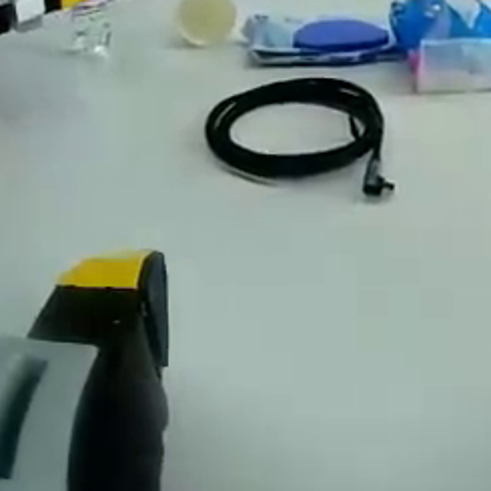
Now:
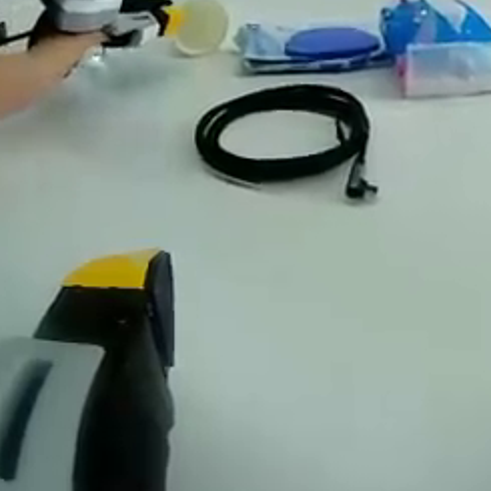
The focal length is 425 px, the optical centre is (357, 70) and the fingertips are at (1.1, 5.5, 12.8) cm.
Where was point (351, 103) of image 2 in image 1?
[364, 97]
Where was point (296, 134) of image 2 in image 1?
[309, 128]
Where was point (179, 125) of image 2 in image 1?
[188, 117]
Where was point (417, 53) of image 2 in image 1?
[430, 48]
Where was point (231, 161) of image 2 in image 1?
[243, 155]
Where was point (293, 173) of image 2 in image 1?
[307, 169]
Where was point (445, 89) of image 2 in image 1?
[457, 85]
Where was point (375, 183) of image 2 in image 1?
[391, 180]
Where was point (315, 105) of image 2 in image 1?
[328, 99]
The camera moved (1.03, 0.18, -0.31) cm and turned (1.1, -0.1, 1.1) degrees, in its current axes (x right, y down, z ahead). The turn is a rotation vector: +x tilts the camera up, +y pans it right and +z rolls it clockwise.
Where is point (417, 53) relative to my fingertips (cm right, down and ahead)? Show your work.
Same point in image 1: (430, 48)
Lens distortion: small
Corrected for the turn = (430, 48) rotated by (-1.1, 0.1, -1.1) degrees = (430, 55)
Parallax in x = 430 - 417 = 13 px
Pixels from centre = 430 - 357 = 73 px
Depth = (focal length · move right - pixels from centre · move ahead) / parallax = (425 · 1.03 - 73 · (-0.31)) / 13 = (437.75 - (-22.63)) / 13 = 460.38 / 13 = 35.4 cm
Right of the camera = (x - centre x) · depth / focal length = (417 - 357) · 35.4 / 425 = 5.0 cm
Down from the camera = (y - centre y) · depth / focal length = (53 - 70) · 35.4 / 425 = -1.4 cm
From the fingertips = (right, down, depth) - fingertips = (5.0, -1.4, 35.4) - (1.1, 5.5, 12.8) = (3.9, -6.9, 22.6) cm
Would the fingertips close on that exact spot? no
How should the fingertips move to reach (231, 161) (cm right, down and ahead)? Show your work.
Same point in image 1: (243, 155)
Lens distortion: too large to triangulate
Estimated depth ≈ 25.5 cm
Right of the camera ≈ -7.9 cm
Down from the camera ≈ 5.7 cm
From the fingertips = (right, down, depth) - fingertips = (-7.9, 5.7, 25.5) - (1.1, 5.5, 12.8) = (-9.0, 0.2, 12.7) cm
Would the fingertips close on that exact spot? no
